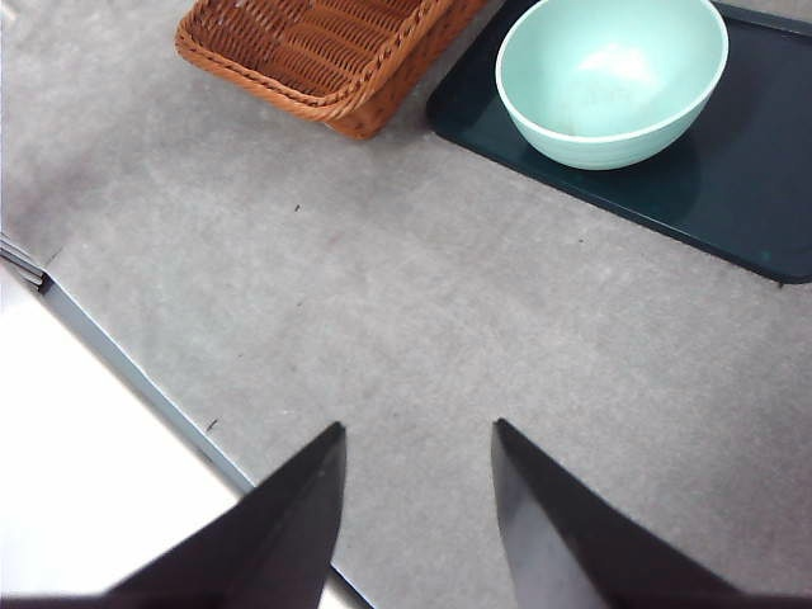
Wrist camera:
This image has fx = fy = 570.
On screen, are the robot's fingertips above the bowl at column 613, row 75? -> No
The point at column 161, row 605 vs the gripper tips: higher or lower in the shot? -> Lower
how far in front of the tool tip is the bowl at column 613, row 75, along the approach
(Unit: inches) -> 11.4
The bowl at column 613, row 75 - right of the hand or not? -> Yes
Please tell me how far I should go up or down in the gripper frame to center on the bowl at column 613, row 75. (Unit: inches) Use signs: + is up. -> 2.9
